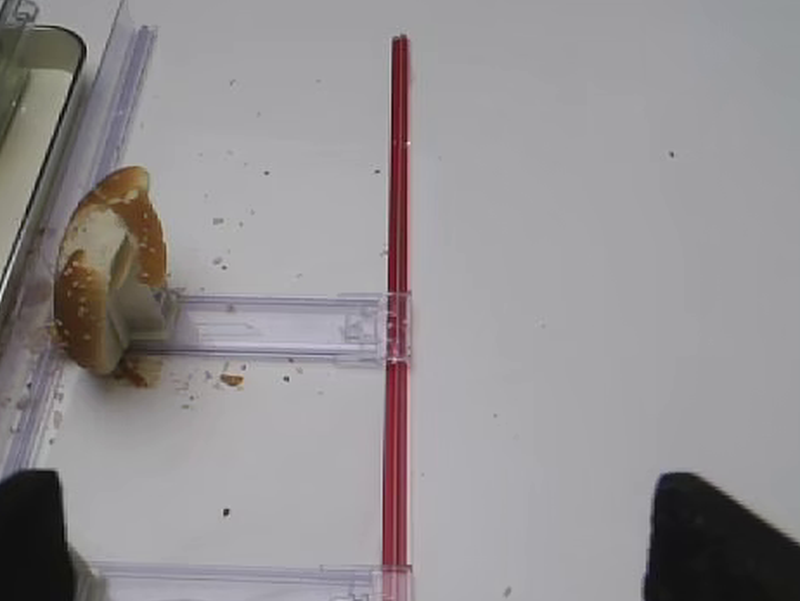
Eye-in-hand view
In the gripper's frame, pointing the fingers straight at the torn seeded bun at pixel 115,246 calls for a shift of 9.7 centimetres to the left and 3.0 centimetres down.
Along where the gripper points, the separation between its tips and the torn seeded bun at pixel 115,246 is 22.6 centimetres.
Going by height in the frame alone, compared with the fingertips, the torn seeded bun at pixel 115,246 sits higher.
